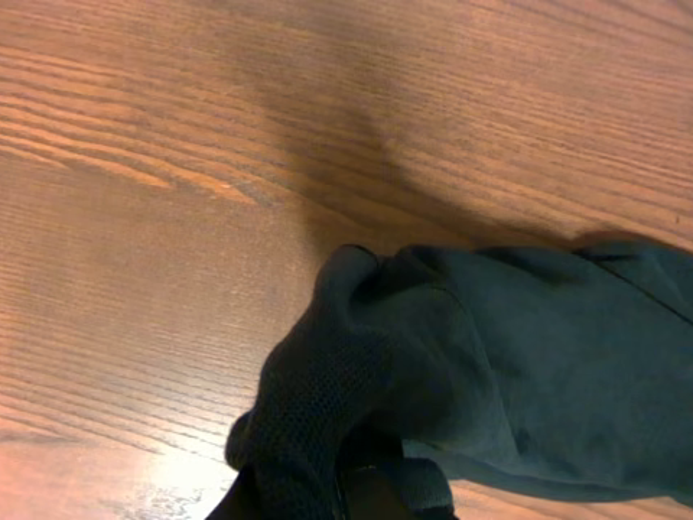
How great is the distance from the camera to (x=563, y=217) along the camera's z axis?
1.201ft

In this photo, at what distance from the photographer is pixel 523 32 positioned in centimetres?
38.1

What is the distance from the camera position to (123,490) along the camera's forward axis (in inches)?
11.79

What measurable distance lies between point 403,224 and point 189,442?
0.700 feet

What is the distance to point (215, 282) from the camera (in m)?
0.324

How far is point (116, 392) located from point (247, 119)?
0.214 metres

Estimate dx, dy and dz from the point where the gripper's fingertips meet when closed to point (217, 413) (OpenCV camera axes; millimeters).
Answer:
(-80, 71, 219)

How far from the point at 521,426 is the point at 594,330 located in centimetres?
8.3

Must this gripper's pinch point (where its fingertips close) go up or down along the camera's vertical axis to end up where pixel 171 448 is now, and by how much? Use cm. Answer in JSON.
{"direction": "down", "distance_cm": 9.3}

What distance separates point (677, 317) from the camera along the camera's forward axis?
340 millimetres

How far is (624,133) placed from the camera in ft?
1.253

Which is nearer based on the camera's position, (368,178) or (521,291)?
(521,291)

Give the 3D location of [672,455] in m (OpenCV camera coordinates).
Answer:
(0.214, 0.129, 0.324)

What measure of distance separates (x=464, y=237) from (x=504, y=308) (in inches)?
2.54

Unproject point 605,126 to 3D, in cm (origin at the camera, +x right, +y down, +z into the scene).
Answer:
(20.2, -10.4, 38.0)

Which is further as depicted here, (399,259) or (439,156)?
(439,156)

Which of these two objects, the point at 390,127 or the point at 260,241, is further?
the point at 390,127

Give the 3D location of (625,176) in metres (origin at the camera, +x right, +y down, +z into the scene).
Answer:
(0.215, -0.064, 0.377)

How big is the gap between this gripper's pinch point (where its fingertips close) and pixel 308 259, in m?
0.244

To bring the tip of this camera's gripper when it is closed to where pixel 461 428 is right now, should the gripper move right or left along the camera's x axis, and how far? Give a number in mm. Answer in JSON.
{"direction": "right", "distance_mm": 74}

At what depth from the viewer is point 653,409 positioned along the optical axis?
327 millimetres

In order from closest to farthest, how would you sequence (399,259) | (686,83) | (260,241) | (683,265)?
(399,259)
(260,241)
(683,265)
(686,83)

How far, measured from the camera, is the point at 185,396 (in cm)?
31.2

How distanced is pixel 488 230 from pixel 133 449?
29.4 centimetres

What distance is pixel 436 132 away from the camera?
36.1 centimetres

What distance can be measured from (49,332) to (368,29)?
12.67 inches

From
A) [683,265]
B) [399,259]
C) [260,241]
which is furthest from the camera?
[683,265]
